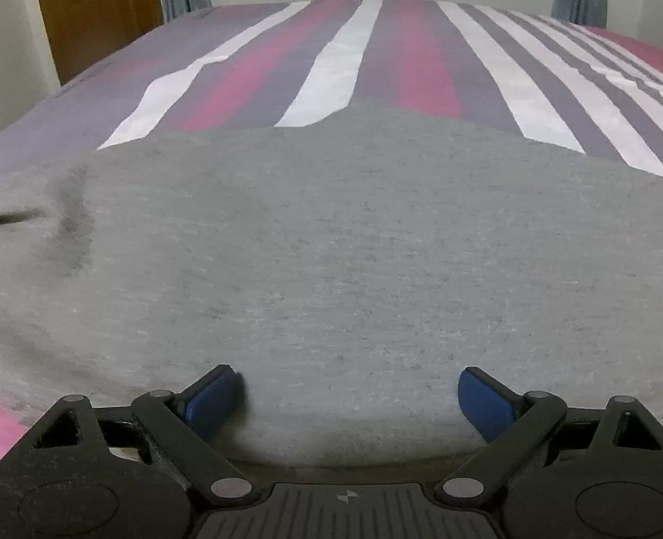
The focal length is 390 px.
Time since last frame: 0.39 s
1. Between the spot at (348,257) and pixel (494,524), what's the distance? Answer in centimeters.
roughly 14.3 cm
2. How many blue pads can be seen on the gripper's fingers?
Two
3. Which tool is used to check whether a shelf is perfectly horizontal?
A spirit level
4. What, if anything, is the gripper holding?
The gripper is not holding anything.
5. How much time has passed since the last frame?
0.39 s
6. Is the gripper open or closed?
Open
